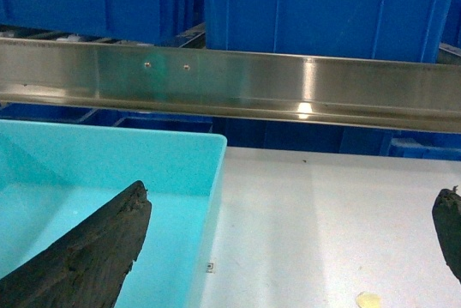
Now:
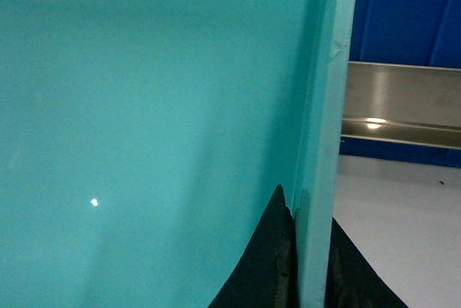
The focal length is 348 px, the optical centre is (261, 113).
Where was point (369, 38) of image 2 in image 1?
[240, 30]
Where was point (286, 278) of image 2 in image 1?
on the gripper
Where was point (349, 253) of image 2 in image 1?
on the gripper
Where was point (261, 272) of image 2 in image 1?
on the gripper
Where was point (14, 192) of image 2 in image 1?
out of view
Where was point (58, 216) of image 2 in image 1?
out of view
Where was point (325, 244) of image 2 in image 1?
on the gripper
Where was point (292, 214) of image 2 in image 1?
on the gripper
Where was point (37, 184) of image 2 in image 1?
out of view
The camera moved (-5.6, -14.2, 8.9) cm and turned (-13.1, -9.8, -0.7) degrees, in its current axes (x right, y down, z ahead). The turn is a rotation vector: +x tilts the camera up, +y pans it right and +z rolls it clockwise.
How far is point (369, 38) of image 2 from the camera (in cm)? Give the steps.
Same point in image 1: (240, 30)
Lens distortion: small
With the camera's turn undone = (240, 30) rotated by (13.1, 9.8, 0.7) degrees = (302, -61)
Disparity in y = -61 - 38 = -99 px
Pixels from centre = -61 - 113 = -174 px
Depth = (focal length · move down - pixels from centre · move ahead) / disparity = (348 · (-14.2) - (-174) · 8.9) / (-99) = (-4941.6 - (-1548.6)) / (-99) = -3393 / (-99) = 34.3 cm
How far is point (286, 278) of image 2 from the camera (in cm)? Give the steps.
Same point in image 1: it moves with the camera, so can't triangulate
Depth ≈ 6.5 cm
